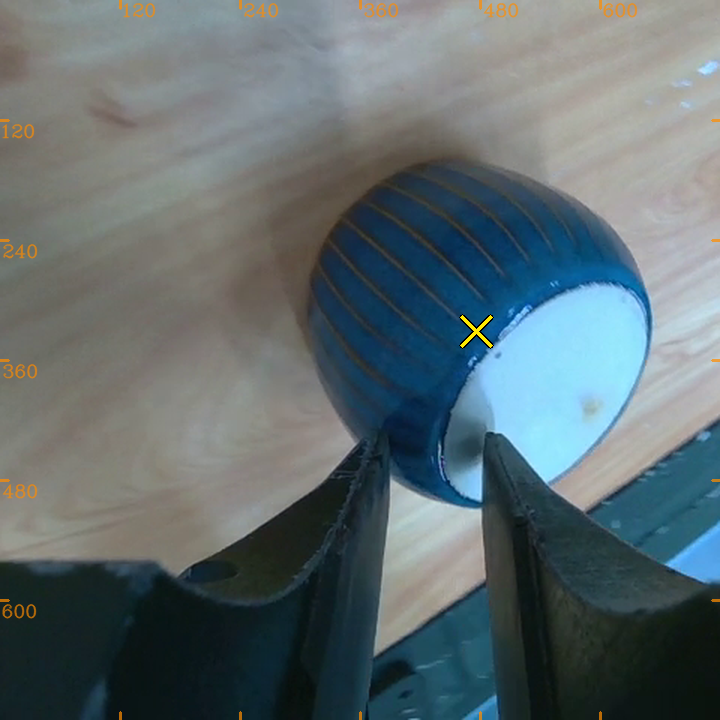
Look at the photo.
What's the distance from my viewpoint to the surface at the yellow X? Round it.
around 13cm
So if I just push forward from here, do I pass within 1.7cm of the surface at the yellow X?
nope
